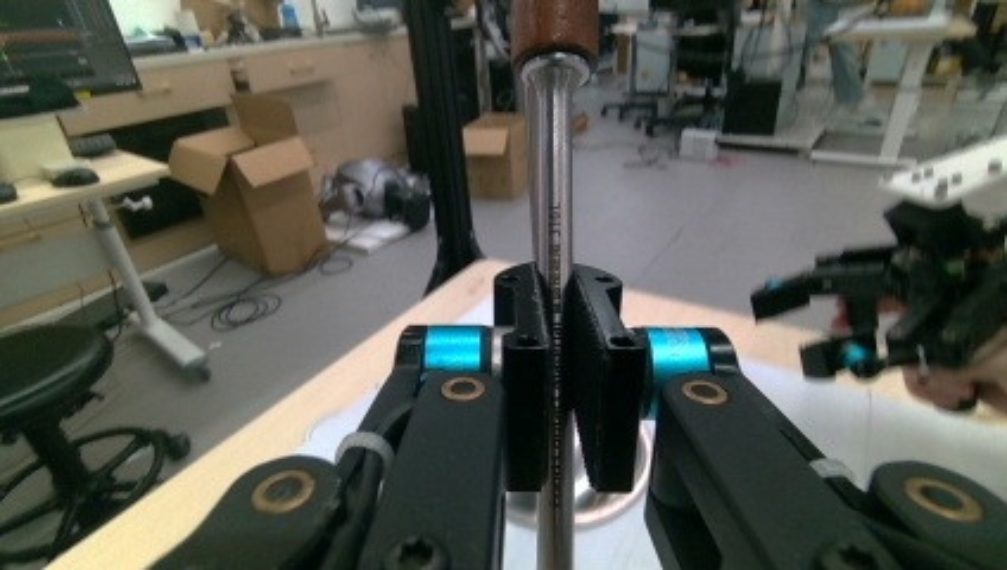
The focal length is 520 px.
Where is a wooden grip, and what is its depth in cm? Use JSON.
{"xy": [552, 29], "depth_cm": 9.1}
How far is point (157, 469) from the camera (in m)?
1.106
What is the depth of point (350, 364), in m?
0.536
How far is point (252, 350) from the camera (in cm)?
167.5
